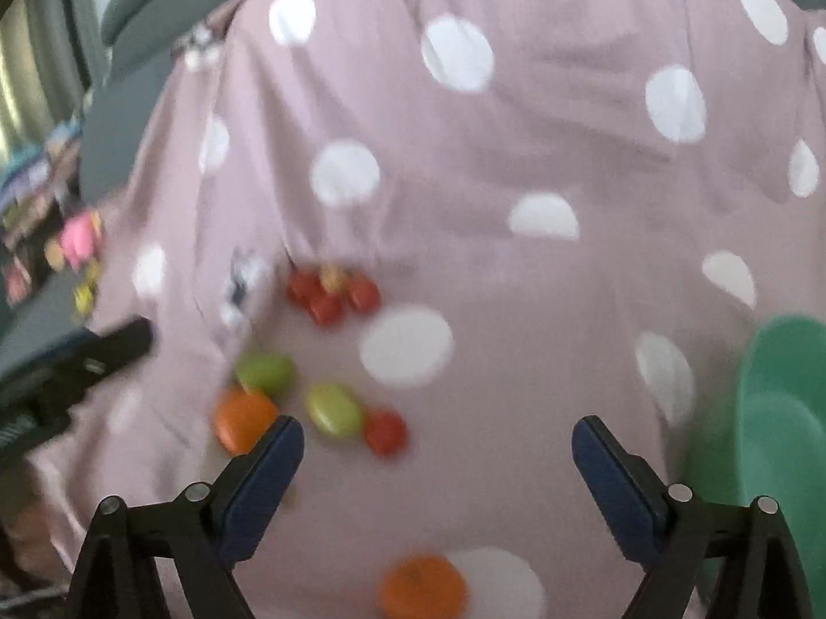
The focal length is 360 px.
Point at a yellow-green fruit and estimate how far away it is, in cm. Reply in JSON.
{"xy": [332, 408], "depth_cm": 20.5}
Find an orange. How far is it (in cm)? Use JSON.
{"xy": [422, 593], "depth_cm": 12.4}
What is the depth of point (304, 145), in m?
0.310
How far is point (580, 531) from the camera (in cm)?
15.4
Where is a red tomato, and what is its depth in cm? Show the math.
Location: (384, 427)
Opposite edges: (386, 409), (386, 457)
Size in pixels = 457 − 409 = 48 px
True size ≈ 2.9 cm
Depth = focal length × true size / size in pixels = 360 × 2.9 / 48 = 21.8 cm
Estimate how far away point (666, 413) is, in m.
0.184
